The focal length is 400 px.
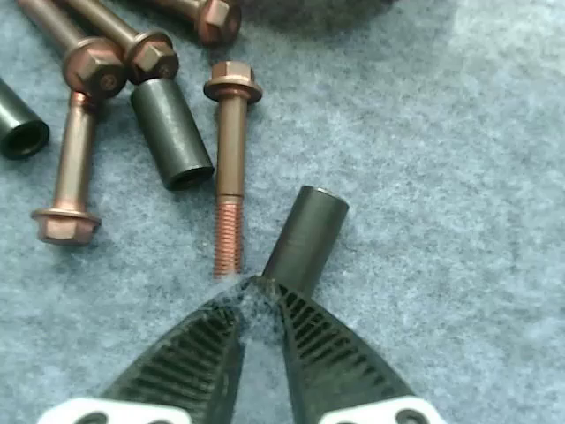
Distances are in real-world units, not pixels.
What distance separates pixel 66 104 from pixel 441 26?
144 mm

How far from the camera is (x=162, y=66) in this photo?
0.136 metres

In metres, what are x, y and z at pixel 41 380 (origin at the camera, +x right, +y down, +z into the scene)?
(-0.083, 0.056, 0.132)

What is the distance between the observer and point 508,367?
135 mm

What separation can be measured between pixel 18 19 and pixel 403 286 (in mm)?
176

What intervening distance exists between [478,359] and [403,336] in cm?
2.6

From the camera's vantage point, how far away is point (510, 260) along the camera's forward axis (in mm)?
141

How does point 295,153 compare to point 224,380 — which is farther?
point 295,153

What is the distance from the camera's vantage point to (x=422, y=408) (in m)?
0.074

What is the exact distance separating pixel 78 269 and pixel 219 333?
0.221 ft

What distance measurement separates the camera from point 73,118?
13.8 centimetres

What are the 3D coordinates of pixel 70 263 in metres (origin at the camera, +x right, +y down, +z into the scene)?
(-0.077, 0.018, 0.138)

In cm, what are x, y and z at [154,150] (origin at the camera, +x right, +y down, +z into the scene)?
(-4.6, -2.0, 13.1)

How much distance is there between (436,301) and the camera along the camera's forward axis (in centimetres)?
13.8

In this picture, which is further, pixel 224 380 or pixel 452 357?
pixel 452 357

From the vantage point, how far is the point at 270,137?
0.476 ft

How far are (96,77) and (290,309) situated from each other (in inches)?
3.70

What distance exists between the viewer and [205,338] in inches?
3.84

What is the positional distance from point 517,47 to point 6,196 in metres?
0.196

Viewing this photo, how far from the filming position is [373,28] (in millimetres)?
153
